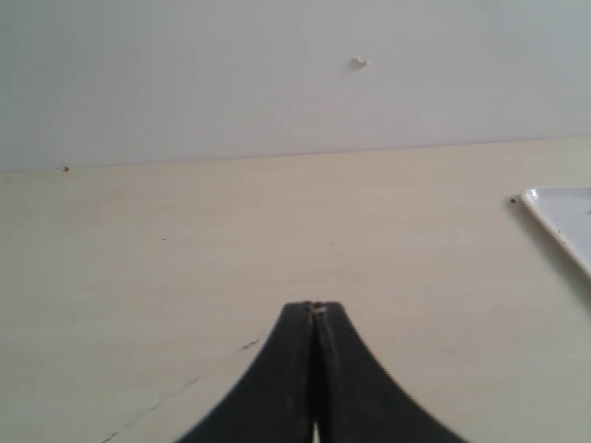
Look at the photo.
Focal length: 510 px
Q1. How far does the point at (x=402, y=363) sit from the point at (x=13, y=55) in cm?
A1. 56 centimeters.

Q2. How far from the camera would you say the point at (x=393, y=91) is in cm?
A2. 68 centimeters.

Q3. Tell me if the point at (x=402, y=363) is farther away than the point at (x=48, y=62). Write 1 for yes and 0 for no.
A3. 0

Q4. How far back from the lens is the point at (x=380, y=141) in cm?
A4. 72 centimeters.

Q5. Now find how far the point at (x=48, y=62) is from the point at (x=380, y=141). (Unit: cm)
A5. 43 centimeters.

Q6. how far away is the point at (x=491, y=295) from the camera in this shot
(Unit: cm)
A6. 42 centimeters.

